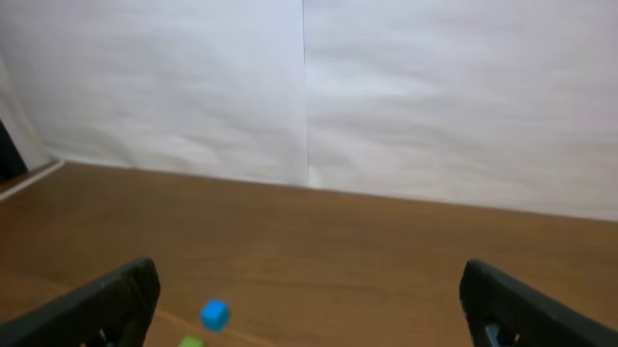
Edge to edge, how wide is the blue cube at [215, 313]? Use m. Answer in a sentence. Measured across, the blue cube at [215, 313] comes to 0.036 meters.
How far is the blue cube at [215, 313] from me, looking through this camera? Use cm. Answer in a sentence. The blue cube at [215, 313] appears at a camera distance of 42.2 centimeters.
